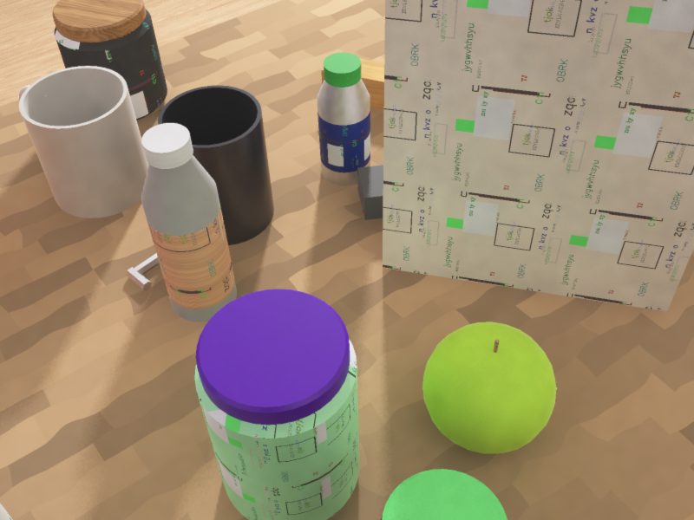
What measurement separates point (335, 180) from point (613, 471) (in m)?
0.331

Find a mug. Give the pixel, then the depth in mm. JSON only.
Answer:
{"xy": [91, 151], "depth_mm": 623}

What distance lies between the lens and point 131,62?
2.352ft

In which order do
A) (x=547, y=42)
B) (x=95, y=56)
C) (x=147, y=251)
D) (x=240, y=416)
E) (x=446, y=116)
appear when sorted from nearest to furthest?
1. (x=240, y=416)
2. (x=547, y=42)
3. (x=446, y=116)
4. (x=147, y=251)
5. (x=95, y=56)

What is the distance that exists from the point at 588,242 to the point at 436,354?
0.147m

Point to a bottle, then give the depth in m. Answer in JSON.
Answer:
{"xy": [186, 224], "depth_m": 0.519}

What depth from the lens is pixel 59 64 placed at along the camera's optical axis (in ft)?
7.770

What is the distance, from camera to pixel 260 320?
421 millimetres

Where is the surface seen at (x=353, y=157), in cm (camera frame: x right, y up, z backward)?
(0.6, 8.7, -67.0)

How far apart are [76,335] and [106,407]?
0.236 ft

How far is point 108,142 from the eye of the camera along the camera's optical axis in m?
0.627

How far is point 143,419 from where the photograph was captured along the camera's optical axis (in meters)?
0.535

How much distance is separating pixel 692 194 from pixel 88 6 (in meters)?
0.532

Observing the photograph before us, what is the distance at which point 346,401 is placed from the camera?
1.348 feet

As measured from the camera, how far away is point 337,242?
0.645 m

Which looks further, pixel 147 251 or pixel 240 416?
pixel 147 251

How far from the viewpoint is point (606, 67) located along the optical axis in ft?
1.492

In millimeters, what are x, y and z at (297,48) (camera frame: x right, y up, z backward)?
(-52, 225, -844)
